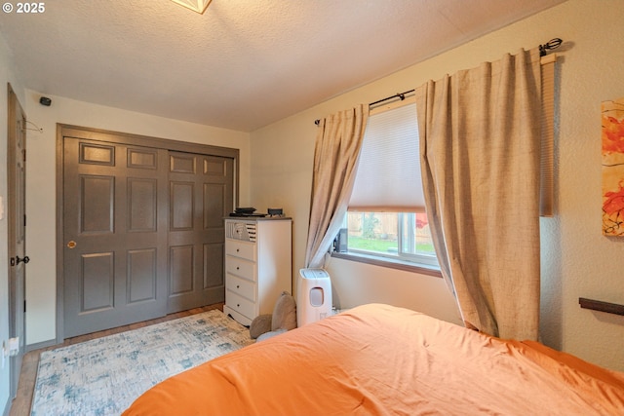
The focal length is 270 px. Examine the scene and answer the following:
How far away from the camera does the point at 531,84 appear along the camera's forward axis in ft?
4.80

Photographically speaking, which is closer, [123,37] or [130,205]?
[123,37]

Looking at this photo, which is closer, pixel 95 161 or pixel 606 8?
pixel 606 8

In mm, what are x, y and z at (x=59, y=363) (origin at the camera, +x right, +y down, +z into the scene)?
(-2134, 1321, 2258)

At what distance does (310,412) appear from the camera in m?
0.85

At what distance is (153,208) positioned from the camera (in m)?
3.24

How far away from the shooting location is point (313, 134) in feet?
9.59

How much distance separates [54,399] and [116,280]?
1360 millimetres

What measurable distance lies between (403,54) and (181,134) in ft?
9.06

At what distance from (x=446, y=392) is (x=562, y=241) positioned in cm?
109

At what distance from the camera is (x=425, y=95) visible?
1.88 metres

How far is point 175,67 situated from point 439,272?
252 cm

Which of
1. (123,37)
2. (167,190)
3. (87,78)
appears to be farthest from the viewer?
(167,190)

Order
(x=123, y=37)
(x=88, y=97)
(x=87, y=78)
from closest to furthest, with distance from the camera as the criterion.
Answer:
(x=123, y=37), (x=87, y=78), (x=88, y=97)

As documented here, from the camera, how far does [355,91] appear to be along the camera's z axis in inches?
97.9

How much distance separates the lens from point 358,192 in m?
2.46

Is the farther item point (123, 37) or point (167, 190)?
point (167, 190)

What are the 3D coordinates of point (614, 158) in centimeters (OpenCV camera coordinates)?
(144, -24, 127)

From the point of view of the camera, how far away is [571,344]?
1.40 metres

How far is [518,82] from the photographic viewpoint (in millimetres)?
1489

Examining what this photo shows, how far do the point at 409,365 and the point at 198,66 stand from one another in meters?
2.39

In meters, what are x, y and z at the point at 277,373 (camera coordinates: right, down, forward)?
(-0.13, 0.64, 1.03)

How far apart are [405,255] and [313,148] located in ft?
4.84
